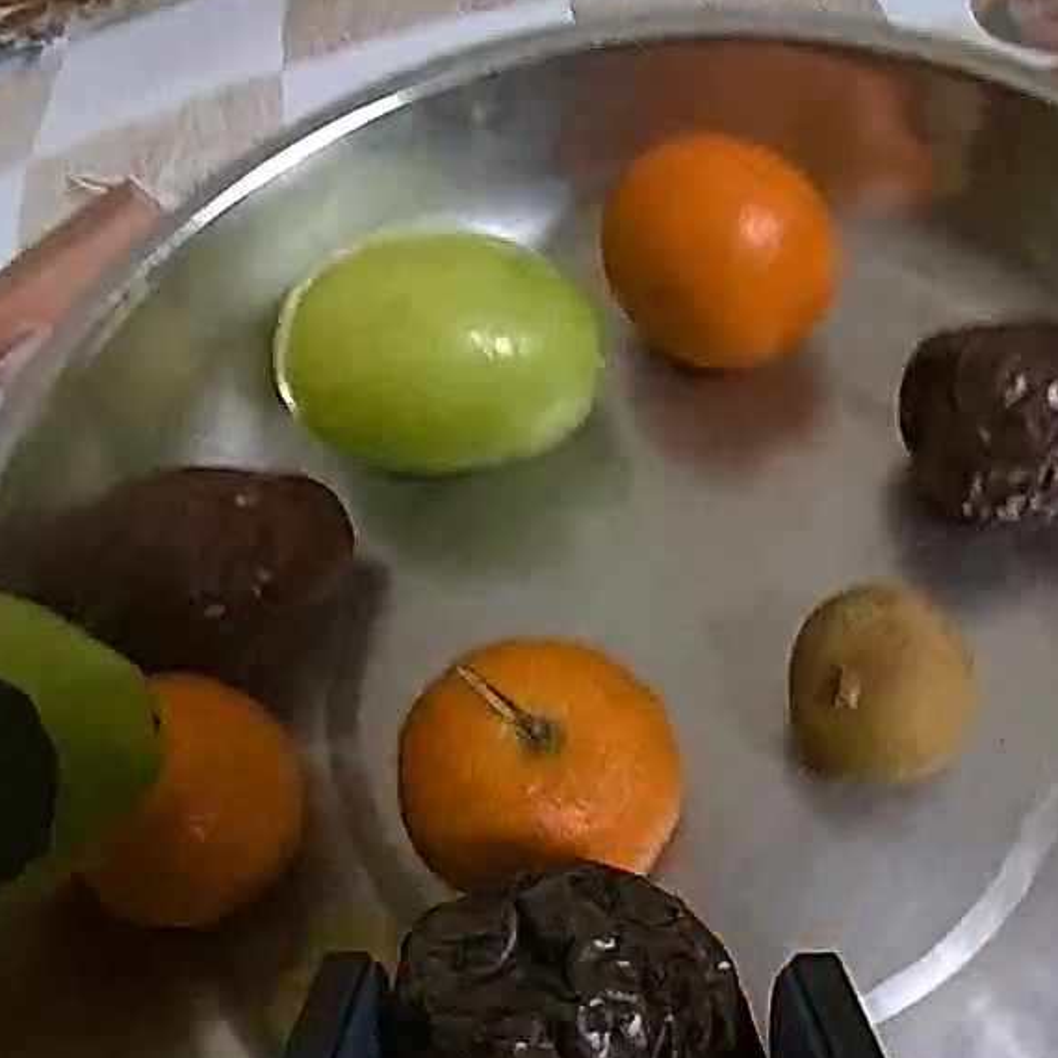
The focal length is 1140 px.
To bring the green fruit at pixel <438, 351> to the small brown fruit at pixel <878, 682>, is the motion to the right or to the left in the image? Right.
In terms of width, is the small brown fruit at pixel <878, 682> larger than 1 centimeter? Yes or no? Yes.
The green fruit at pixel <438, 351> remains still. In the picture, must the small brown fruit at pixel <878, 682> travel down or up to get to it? Up.
